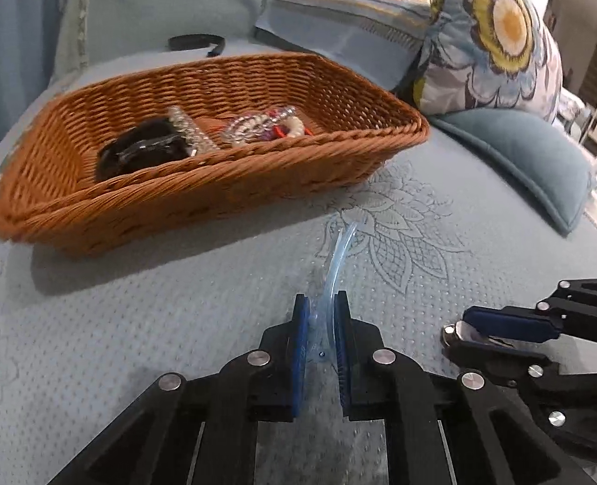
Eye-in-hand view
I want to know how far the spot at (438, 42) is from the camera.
0.314 m
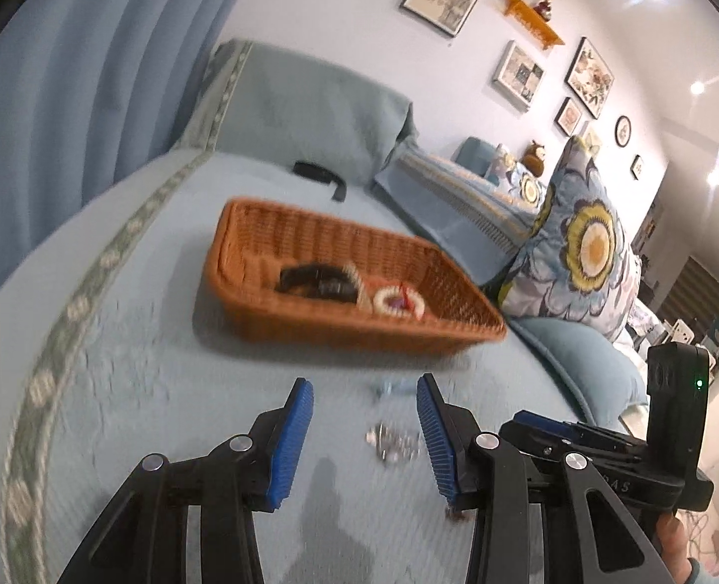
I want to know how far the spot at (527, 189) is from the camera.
1.256 m
